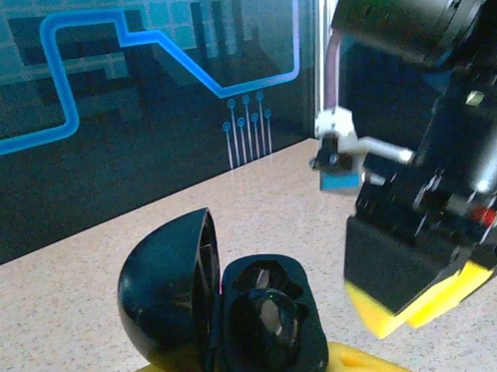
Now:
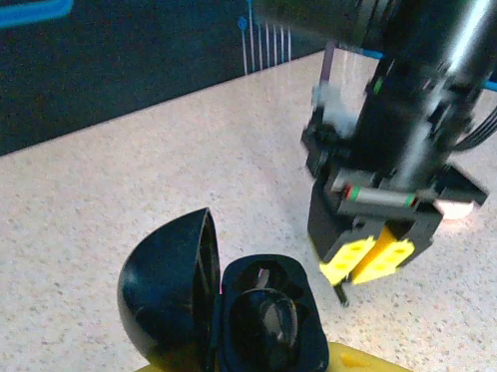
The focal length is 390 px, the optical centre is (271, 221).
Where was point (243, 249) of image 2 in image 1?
hidden
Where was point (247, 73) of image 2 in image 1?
[232, 168]
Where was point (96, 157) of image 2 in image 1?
[95, 258]
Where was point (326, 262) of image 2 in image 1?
hidden
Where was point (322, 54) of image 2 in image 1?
[300, 146]
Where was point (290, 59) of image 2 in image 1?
[271, 152]
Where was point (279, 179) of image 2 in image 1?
hidden
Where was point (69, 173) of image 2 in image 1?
[70, 275]
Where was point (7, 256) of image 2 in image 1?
[13, 363]
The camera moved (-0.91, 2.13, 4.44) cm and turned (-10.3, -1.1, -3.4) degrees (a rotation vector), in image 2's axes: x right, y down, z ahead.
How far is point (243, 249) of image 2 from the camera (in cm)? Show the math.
Same point in image 1: hidden, so can't triangulate
Estimated depth ~ 35.1 cm
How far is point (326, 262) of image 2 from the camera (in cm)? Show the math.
Same point in image 1: hidden, so can't triangulate
Estimated depth ~ 25.3 cm
